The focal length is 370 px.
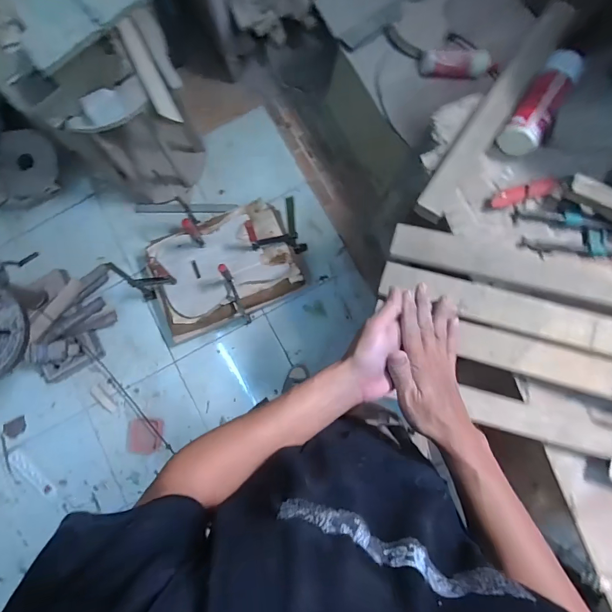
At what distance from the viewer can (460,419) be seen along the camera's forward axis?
445 mm

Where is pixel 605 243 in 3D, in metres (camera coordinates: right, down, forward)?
(0.522, -0.109, 0.725)

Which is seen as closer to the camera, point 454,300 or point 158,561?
point 158,561

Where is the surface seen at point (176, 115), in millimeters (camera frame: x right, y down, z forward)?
(-353, -510, 987)

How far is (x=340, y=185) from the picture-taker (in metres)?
1.478

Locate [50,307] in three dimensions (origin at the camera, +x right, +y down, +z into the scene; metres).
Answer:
(-0.937, 0.007, 1.269)

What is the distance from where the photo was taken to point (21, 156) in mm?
1334

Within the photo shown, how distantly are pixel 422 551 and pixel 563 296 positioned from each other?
583mm

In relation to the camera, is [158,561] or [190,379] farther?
[190,379]

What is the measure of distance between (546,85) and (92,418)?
1.595 metres

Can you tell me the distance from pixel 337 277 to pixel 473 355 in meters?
0.764

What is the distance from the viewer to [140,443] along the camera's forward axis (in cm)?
133.2

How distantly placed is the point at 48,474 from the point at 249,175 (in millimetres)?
1361

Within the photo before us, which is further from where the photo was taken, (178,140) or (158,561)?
(178,140)

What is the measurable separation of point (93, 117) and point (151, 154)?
0.359m

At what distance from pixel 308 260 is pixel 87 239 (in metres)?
0.947

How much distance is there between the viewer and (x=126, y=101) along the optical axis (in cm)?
103.1

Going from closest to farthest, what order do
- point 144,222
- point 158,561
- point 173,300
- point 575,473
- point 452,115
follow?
1. point 158,561
2. point 575,473
3. point 452,115
4. point 173,300
5. point 144,222

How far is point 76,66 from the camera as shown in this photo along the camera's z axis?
906mm

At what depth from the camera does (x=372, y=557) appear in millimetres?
240

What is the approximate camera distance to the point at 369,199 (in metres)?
1.421

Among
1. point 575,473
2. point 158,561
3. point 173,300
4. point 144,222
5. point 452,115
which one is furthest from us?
point 144,222

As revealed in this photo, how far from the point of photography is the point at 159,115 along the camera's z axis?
98.9cm
